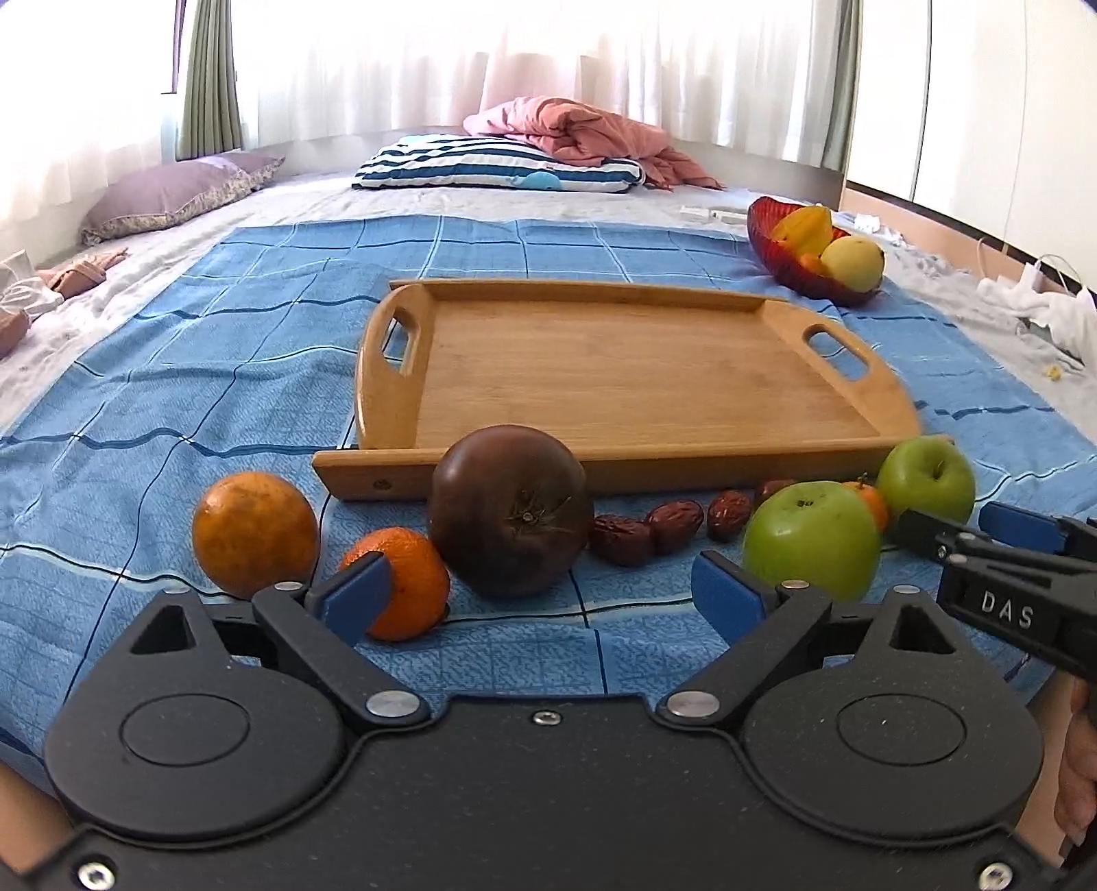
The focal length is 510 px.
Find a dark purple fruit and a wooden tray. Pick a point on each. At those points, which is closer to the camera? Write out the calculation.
Dark purple fruit: at (508, 508), depth ≈ 17.7 cm
Wooden tray: at (668, 388), depth ≈ 32.6 cm
Compare the depths: 17.7 < 32.6
Closer: dark purple fruit
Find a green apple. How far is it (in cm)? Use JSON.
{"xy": [816, 533], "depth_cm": 16.4}
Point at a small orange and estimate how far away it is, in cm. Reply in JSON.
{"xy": [420, 580], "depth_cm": 16.3}
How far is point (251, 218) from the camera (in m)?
0.858
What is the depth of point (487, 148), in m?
1.121
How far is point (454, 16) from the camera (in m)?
1.251
